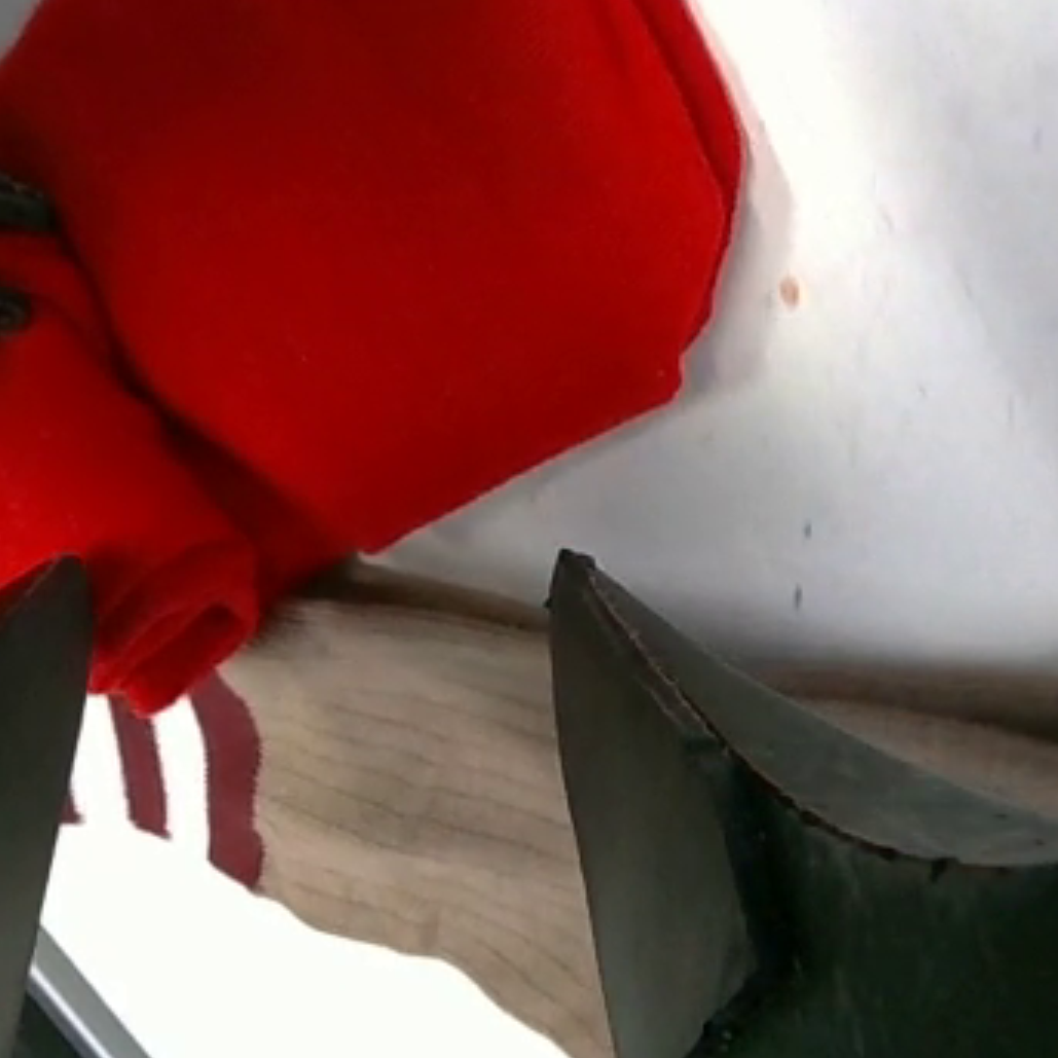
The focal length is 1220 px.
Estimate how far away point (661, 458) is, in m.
0.14
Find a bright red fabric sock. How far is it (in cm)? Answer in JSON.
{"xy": [371, 115], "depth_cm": 13.0}
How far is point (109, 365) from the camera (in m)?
0.16
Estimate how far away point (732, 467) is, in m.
0.14
